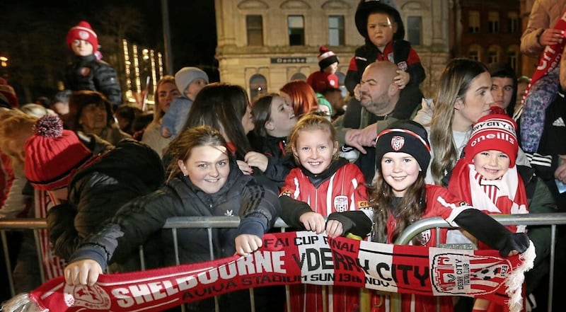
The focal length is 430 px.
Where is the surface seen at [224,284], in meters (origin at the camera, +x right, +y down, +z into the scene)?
(-0.34, 0.74, 2.44)

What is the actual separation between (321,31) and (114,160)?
3265 centimetres

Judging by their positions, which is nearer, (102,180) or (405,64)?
(102,180)

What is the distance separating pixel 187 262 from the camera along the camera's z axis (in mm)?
2846

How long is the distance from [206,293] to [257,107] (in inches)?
82.3

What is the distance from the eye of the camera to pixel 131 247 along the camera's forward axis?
8.26 ft

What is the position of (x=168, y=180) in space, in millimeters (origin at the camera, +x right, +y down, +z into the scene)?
(-790, 170, 2924)

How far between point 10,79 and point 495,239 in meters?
22.7

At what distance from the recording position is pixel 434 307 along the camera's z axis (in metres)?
2.71

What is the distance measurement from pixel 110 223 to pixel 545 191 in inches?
110

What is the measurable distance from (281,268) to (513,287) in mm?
1243

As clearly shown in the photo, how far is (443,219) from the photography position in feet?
8.00

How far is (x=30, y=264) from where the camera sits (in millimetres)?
3574

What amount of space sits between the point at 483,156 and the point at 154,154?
2.23 meters

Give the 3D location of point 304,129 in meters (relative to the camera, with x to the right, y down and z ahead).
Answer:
(0.16, -0.19, 3.09)

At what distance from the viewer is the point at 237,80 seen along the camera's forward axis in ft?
107

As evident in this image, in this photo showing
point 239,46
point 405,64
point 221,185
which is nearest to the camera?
point 221,185

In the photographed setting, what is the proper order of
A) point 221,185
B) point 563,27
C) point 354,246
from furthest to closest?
point 563,27, point 221,185, point 354,246

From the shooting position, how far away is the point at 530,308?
133 inches

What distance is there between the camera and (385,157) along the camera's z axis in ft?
8.95

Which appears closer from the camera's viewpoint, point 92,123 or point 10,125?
point 10,125

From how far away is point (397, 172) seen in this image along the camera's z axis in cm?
266

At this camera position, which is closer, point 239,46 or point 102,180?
point 102,180
